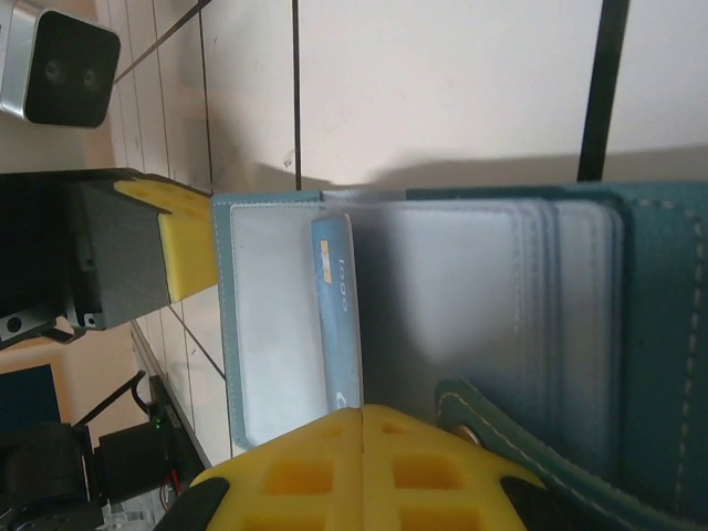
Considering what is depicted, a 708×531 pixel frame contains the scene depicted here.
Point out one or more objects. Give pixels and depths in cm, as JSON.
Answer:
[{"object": "sleeve", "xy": [454, 299], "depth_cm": 8.9}]

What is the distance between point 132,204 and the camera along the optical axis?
0.524ft

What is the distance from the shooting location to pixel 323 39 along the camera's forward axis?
0.125 meters

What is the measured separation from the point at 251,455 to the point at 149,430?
0.405 m

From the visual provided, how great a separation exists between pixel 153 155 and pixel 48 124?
17.9 centimetres

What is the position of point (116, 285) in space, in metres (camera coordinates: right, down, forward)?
(-0.093, 0.006, 0.171)

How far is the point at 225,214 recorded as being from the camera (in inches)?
5.95

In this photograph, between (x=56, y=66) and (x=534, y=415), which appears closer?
(x=534, y=415)

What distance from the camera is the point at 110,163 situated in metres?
0.573

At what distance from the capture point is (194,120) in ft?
0.794

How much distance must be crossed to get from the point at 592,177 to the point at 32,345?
0.743m

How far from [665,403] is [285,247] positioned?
10.3 centimetres

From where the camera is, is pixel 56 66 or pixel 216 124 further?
pixel 216 124

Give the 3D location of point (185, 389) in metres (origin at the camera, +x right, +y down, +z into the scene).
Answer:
(-0.147, 0.105, 0.381)

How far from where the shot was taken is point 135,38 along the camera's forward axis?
344mm

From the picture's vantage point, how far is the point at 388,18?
10.2 centimetres

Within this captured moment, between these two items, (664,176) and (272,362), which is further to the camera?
(272,362)

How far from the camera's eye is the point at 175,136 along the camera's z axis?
0.282m
